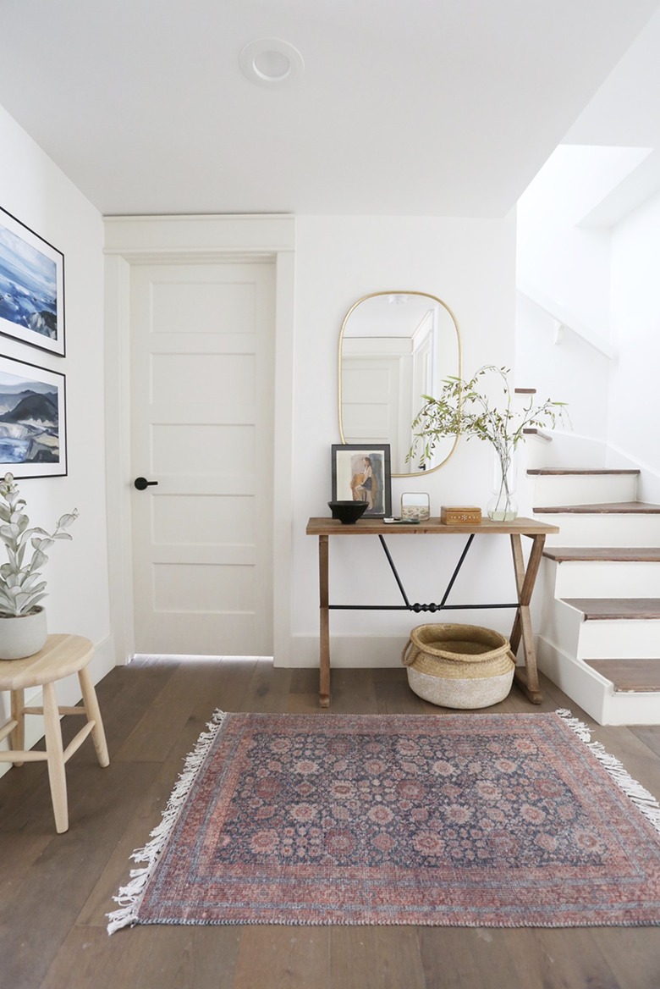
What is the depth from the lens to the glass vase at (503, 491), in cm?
258.6
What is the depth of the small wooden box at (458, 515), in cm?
242.8
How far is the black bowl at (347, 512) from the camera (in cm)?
241.2
